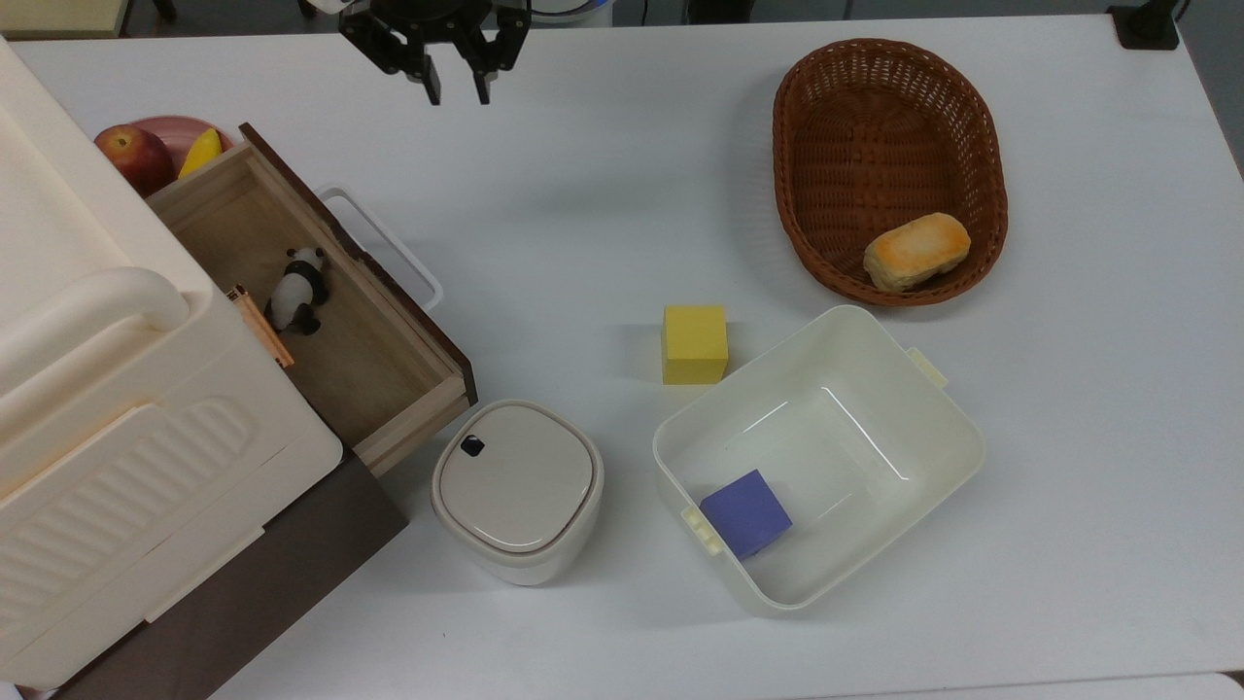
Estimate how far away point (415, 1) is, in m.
0.55
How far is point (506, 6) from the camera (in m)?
0.60
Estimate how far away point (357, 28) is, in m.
0.61
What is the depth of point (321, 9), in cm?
49.1
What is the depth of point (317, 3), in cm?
48.6
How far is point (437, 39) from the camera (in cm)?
62.2
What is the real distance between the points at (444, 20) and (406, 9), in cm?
4.4
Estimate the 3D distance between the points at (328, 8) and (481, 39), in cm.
17.5
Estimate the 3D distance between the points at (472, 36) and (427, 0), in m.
0.09
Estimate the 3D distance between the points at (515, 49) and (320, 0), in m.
0.17
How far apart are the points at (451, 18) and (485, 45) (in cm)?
6.0
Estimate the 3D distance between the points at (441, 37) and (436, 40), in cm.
0.5
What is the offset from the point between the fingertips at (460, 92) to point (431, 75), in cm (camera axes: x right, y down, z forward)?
-1.8, -0.7, -2.3
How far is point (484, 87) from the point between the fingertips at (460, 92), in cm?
3.3
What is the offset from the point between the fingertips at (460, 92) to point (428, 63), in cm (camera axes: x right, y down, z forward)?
-1.9, -1.3, -3.2
